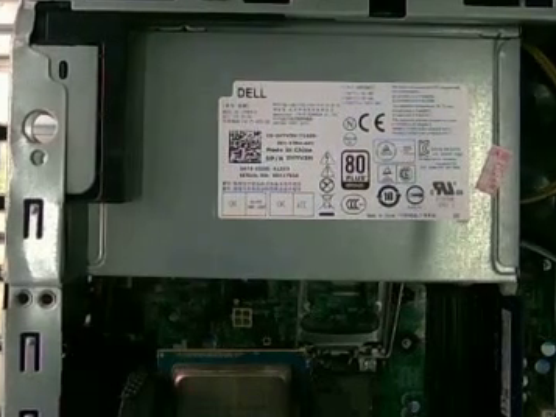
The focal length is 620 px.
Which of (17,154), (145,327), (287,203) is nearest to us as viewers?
(17,154)

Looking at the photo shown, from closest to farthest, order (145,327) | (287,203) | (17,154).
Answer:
(17,154)
(287,203)
(145,327)

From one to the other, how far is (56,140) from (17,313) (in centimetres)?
5.1

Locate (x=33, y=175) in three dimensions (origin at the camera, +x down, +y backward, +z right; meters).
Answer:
(-0.009, -0.170, -0.070)

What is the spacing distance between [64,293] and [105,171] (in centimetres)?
3.7

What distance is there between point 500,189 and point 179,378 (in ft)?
0.379

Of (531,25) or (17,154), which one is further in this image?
(531,25)

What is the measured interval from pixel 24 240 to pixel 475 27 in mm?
152

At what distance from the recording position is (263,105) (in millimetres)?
191

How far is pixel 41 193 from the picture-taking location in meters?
0.170

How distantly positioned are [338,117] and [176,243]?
6.4 centimetres

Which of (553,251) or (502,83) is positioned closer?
(502,83)

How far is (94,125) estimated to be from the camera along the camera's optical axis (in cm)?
17.2

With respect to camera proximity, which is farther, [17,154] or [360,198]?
[360,198]

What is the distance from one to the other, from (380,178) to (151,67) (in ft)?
0.259

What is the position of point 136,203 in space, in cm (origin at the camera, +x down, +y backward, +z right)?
(-0.2, -18.7, -4.4)

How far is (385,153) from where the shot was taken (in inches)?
7.73

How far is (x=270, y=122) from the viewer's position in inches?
7.53

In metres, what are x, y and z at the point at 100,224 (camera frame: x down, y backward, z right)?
(0.005, -0.186, -0.055)

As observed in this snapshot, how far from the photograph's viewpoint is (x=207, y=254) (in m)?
0.192

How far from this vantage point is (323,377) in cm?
15.7

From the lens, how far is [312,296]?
0.343 metres

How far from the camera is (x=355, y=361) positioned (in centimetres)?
34.5
